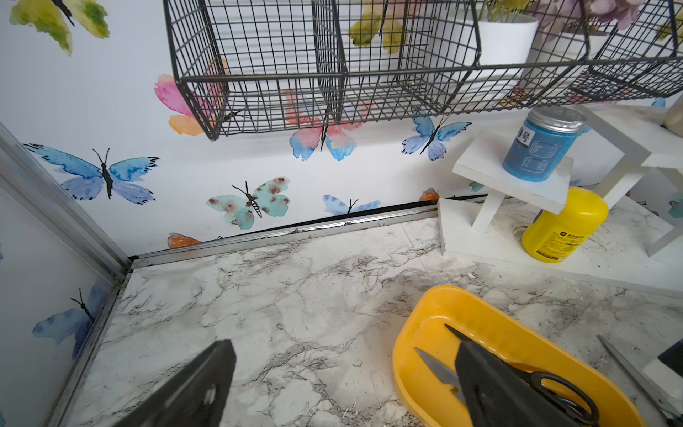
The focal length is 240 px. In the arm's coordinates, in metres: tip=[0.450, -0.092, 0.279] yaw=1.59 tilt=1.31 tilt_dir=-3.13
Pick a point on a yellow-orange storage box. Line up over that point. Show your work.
Yellow-orange storage box: at (406, 333)
Spot straight below the gripper: below the picture
Gap right in the picture ≈ 0.085 m
Gap up in the picture ≈ 0.096 m
Picture right, in the arm's axes = (cos(yaw), sin(yaw)) = (cos(1.59), sin(1.59)) = (-0.019, 1.000)
Picture up, in the arm's axes = (-sin(yaw), cos(yaw)) = (-1.000, -0.019)
Move = gap right * picture right + gap up * picture up = 0.085 * (-0.019, 1.000) + 0.096 * (-1.000, -0.019) = (-0.098, 0.083) m
Goal = tip + move = (0.450, -0.092) + (-0.098, 0.083) = (0.352, -0.009) m
Length of the move = sqrt((-0.098)^2 + 0.083^2) = 0.128 m
Lined up before the move (within 0.02 m)? 0.128 >= 0.02, so no
